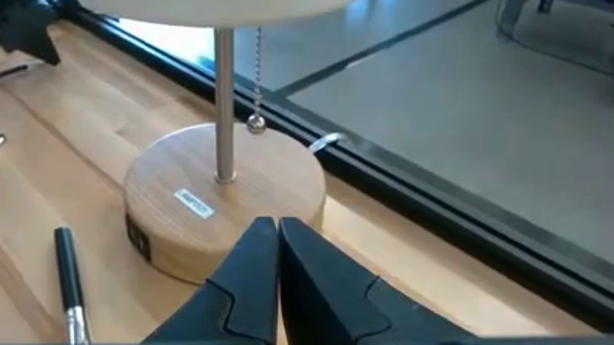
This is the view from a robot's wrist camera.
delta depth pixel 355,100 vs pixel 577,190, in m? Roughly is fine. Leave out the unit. 0.4
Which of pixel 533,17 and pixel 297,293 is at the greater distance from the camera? pixel 533,17
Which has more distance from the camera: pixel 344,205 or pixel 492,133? pixel 492,133
